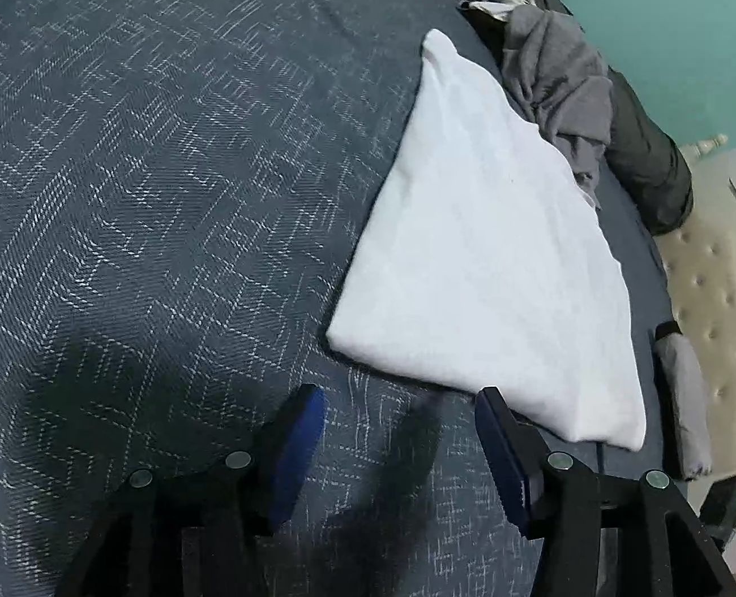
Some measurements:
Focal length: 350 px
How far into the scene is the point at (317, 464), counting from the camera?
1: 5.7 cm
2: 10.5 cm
2
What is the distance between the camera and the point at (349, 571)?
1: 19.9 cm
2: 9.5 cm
2
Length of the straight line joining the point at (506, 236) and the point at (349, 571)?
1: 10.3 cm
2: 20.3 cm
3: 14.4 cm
2
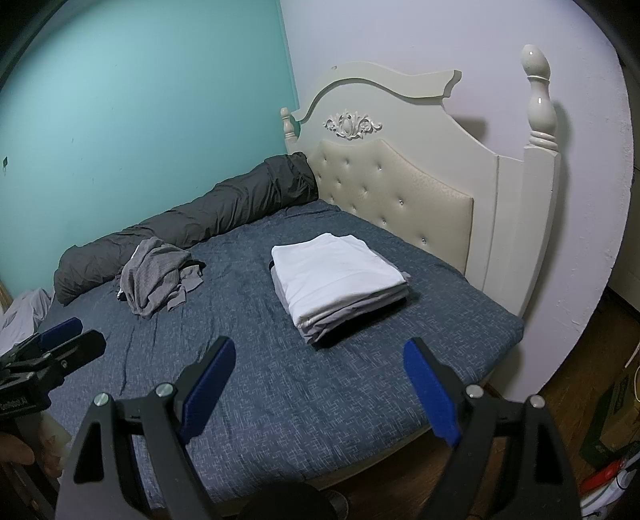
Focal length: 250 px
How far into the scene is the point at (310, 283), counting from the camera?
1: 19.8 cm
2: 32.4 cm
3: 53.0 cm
3
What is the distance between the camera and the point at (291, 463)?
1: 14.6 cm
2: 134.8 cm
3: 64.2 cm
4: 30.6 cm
4
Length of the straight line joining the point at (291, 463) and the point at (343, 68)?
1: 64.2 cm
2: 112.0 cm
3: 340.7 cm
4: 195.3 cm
2
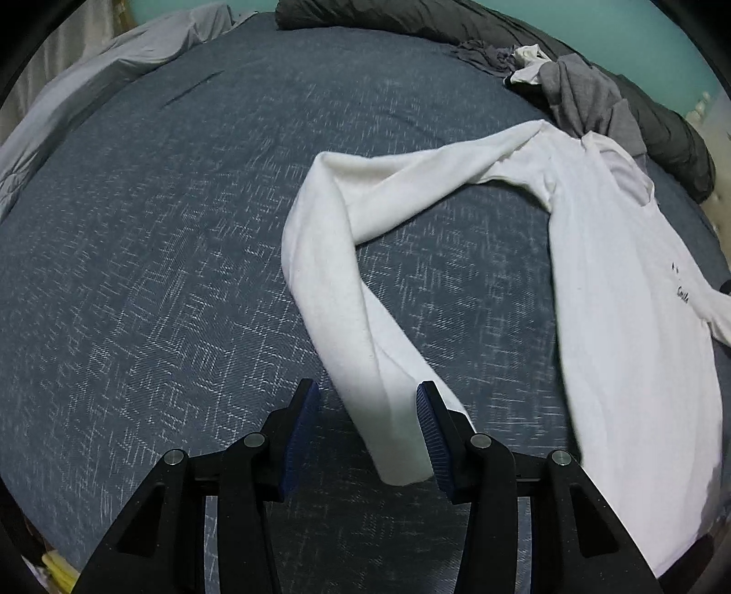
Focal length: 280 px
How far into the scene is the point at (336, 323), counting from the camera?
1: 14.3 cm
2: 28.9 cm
1
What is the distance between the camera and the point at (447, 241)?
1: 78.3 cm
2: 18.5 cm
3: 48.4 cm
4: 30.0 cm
2
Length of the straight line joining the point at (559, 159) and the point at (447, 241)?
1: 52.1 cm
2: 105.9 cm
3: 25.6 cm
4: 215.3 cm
3
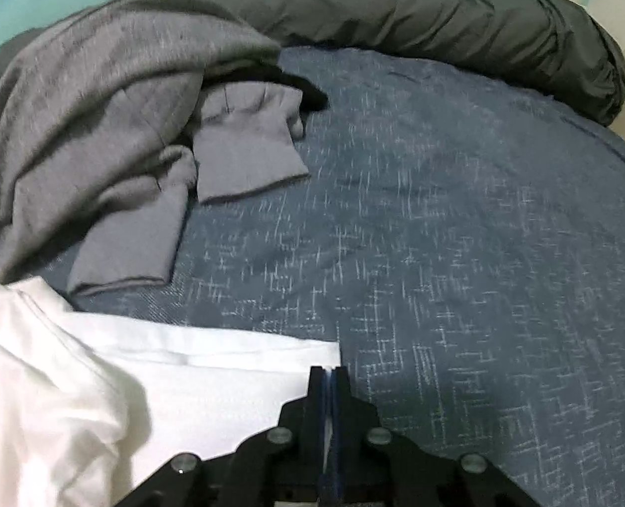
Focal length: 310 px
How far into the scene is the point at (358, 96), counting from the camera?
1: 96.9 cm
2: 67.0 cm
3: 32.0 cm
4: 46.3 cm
3
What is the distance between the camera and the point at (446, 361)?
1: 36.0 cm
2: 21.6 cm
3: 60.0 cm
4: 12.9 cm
4
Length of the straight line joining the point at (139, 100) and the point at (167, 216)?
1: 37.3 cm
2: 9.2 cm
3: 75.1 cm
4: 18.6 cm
2
